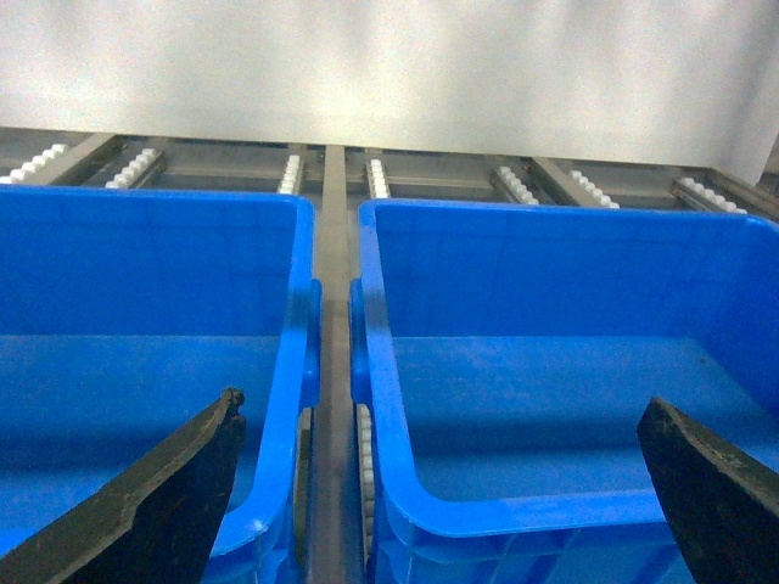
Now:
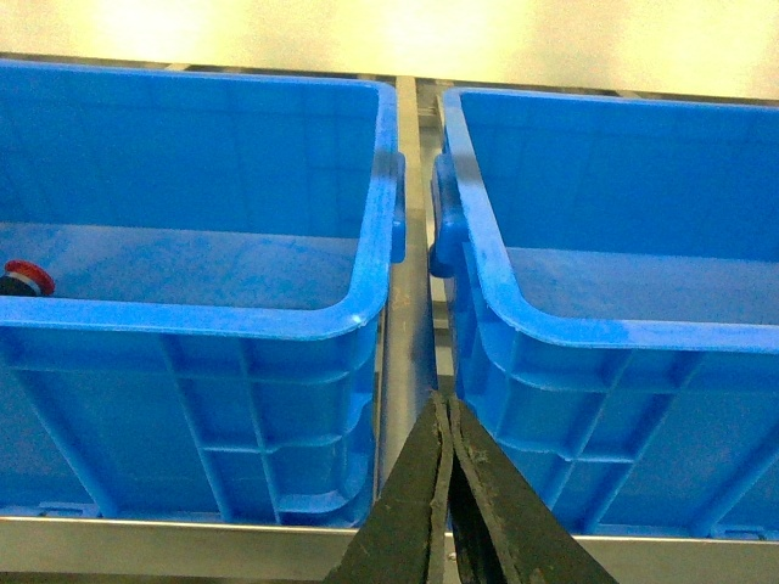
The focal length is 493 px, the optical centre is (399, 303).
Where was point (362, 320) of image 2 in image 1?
[263, 525]
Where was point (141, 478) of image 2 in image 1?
out of view
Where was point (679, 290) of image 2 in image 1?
[589, 372]
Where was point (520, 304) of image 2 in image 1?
[414, 490]
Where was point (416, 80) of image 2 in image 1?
[346, 149]
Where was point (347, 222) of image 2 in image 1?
[273, 320]
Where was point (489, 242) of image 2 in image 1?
[390, 409]
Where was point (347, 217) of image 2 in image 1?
[273, 316]
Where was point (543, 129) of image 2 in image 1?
[455, 234]
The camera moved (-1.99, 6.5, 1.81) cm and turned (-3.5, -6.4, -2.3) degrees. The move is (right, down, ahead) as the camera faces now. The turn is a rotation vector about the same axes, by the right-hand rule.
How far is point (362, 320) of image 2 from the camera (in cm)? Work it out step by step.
In image 1: (263, 525)
Lens distortion: small
Without the rotation = (263, 525) rotated by (3.5, 6.4, 2.3) degrees = (316, 481)
Shift in y = 481 − 320 = 161 px
Pixels from centre = 481 − 303 = 178 px
Depth = (focal length × move down − pixels from centre × move ahead) ÷ shift = (493 × 6.5 − 178 × 1.81) ÷ 161 = (3204.5 − 322.18) ÷ 161 = 2882.32 ÷ 161 = 17.9 cm
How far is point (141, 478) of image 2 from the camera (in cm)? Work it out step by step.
In image 1: out of view, so can't triangulate
Depth ≈ 24.3 cm
